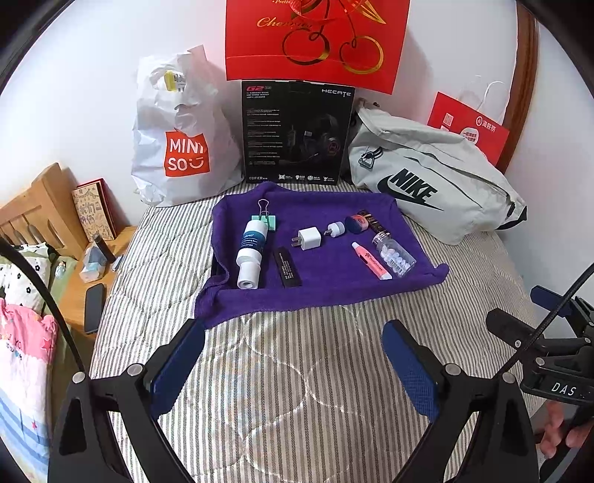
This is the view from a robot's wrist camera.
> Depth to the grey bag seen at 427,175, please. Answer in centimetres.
about 36.3 centimetres
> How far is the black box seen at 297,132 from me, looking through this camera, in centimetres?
about 39.8 centimetres
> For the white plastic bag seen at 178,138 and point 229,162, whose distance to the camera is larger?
point 229,162
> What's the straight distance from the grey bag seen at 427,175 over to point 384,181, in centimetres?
about 9.4 centimetres
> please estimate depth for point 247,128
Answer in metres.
about 0.382 metres
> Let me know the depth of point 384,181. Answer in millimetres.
about 424 millimetres
